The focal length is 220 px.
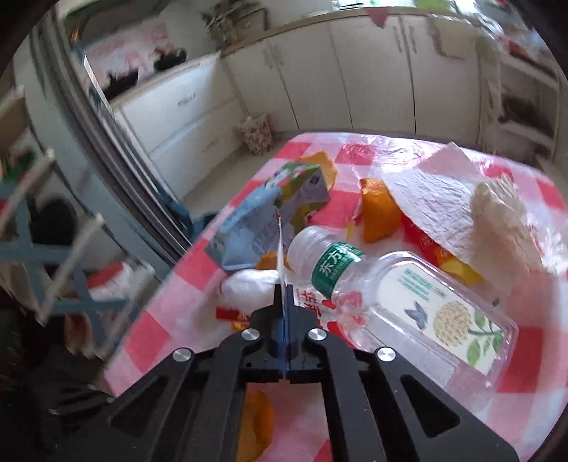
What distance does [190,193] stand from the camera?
1207 millimetres

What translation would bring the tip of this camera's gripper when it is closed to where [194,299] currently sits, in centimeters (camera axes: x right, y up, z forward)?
(-8.9, -2.3, 6.5)

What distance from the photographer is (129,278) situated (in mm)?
391

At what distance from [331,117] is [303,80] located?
0.271 m

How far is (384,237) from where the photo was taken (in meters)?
0.180

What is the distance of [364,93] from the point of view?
894mm

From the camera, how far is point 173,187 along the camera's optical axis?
1103mm

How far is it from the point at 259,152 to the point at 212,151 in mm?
311

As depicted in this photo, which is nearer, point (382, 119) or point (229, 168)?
point (382, 119)

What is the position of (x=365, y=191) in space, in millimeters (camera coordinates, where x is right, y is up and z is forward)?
(70, 40, 176)

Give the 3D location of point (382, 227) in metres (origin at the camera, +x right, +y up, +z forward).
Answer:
(0.084, 0.009, 0.175)

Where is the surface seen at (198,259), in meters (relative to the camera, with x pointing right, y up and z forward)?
(-0.095, -0.024, 0.229)

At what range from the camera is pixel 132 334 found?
7.10 inches

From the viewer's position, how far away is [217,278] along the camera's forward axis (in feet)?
0.671

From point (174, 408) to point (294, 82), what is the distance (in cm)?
136.4

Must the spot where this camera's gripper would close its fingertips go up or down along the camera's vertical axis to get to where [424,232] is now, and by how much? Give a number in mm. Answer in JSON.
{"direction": "up", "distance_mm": 41}

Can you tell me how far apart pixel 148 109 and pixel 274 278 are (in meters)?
1.189

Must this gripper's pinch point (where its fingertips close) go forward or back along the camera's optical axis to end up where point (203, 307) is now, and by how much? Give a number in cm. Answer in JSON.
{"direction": "forward", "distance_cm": 5.7}

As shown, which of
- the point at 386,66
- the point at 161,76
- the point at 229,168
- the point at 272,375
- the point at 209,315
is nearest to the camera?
the point at 272,375

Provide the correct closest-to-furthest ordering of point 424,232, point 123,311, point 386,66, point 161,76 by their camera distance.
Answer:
point 424,232 → point 123,311 → point 386,66 → point 161,76

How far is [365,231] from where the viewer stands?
0.180 metres

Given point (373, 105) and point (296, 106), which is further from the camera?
point (296, 106)

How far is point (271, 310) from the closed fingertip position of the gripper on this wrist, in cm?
3.5

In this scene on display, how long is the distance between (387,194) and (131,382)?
0.307m

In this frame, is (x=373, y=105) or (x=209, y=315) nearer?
(x=209, y=315)

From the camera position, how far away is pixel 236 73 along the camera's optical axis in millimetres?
1101

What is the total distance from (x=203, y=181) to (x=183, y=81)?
653mm
